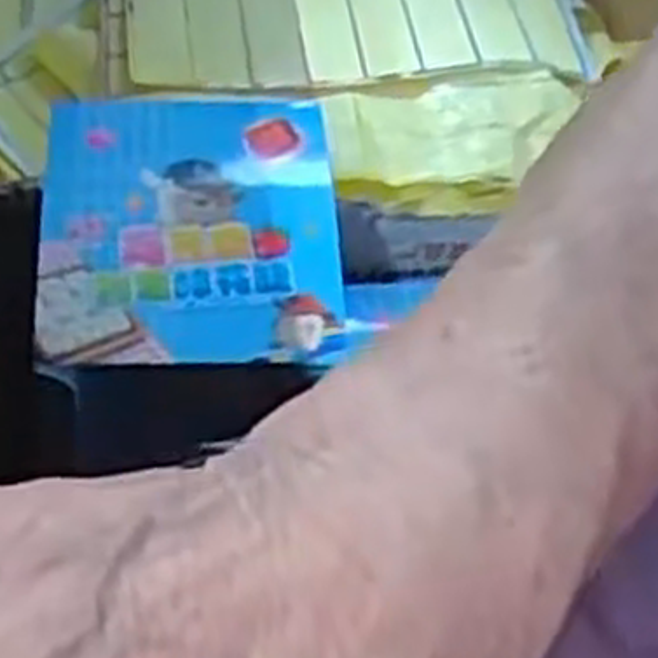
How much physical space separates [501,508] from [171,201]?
1.511ft

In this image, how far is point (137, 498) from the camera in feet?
0.759

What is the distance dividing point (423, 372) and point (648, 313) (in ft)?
0.160

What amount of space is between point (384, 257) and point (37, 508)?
617mm

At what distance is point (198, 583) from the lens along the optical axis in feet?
0.712

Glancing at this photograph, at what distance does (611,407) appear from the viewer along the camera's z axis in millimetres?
250

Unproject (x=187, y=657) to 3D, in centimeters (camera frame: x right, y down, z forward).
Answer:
(-2.1, 4.8, 21.1)

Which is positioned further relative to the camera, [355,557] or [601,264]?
[601,264]

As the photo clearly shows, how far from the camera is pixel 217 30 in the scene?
1004 mm

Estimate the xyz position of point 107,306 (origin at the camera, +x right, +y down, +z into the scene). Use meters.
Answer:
(-0.103, -0.010, 0.638)

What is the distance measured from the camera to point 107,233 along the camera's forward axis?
65.7 cm

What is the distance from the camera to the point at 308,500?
0.229 meters

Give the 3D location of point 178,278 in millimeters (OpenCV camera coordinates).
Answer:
(-71, -24, 649)

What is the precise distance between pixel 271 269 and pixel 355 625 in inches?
17.36

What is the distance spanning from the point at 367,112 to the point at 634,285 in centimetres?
68.3

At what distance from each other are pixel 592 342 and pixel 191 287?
0.407 m

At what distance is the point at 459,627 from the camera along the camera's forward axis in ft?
0.730

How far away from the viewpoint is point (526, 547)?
23.2 cm

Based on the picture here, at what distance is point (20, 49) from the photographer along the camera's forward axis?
0.957 meters

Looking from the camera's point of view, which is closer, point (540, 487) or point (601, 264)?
point (540, 487)
